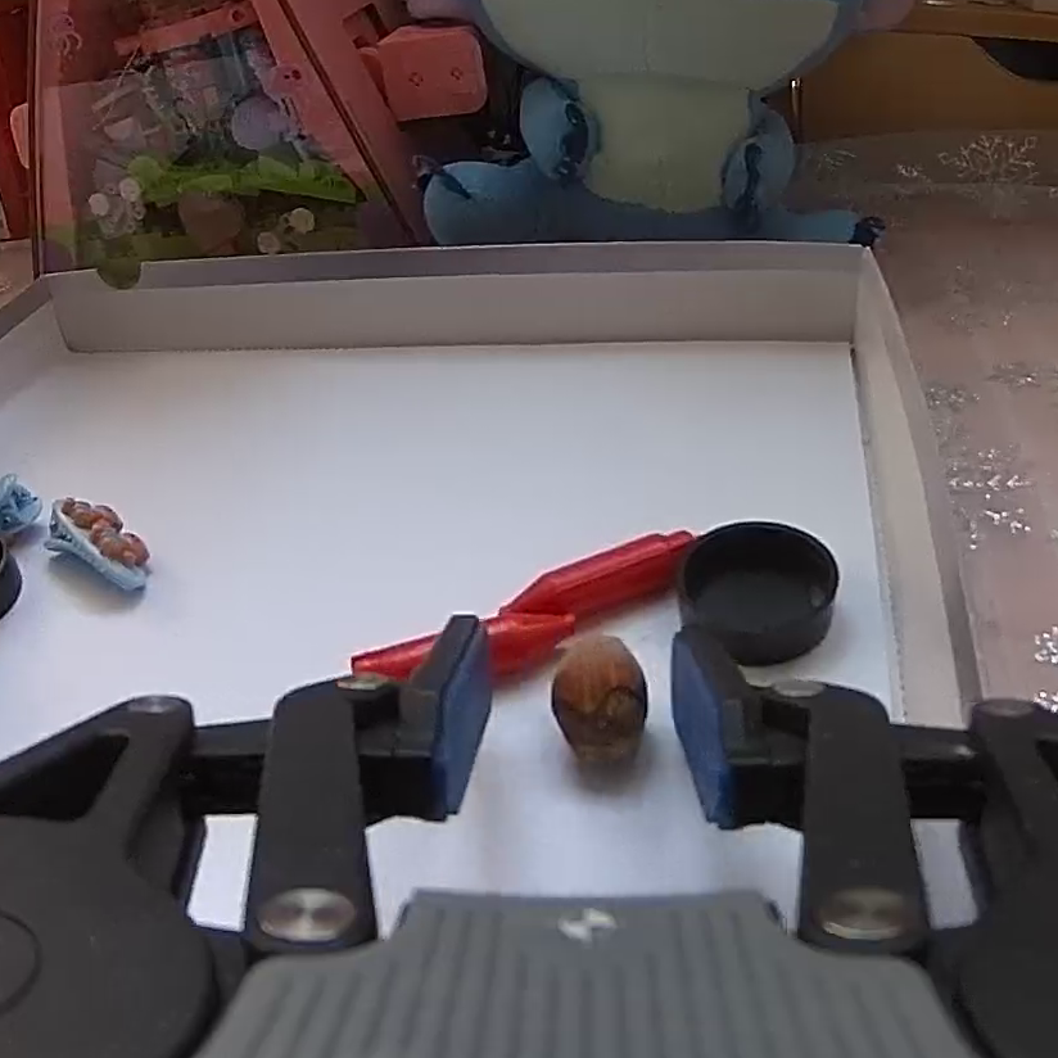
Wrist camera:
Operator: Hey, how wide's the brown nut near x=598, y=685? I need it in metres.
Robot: Around 0.016 m.
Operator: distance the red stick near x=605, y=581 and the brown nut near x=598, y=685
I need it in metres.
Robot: Around 0.040 m.
